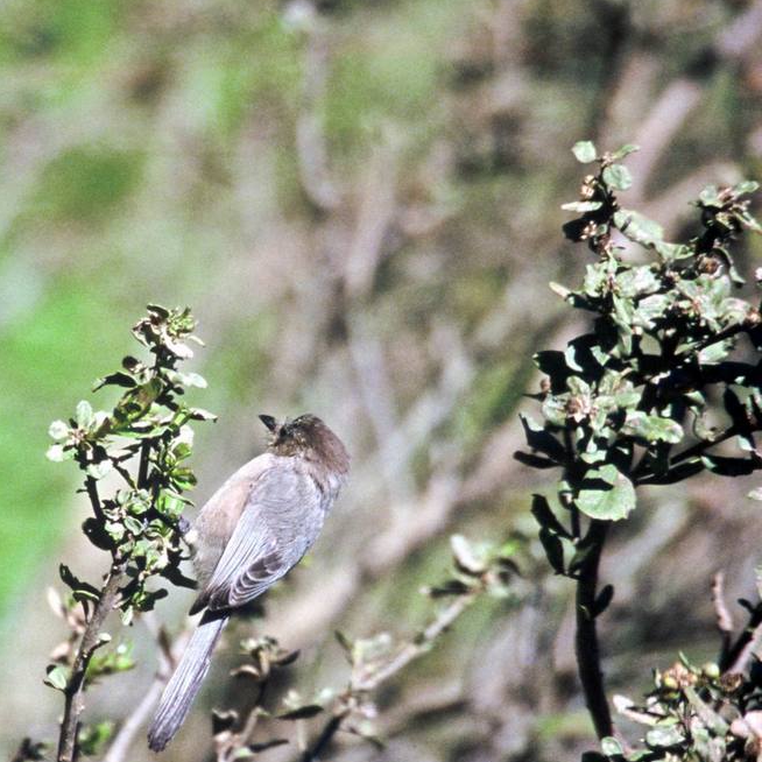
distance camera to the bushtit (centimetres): 60.6
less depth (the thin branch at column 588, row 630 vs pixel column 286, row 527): thin branch at column 588, row 630
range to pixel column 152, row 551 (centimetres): 45.0
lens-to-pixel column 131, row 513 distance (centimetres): 45.2
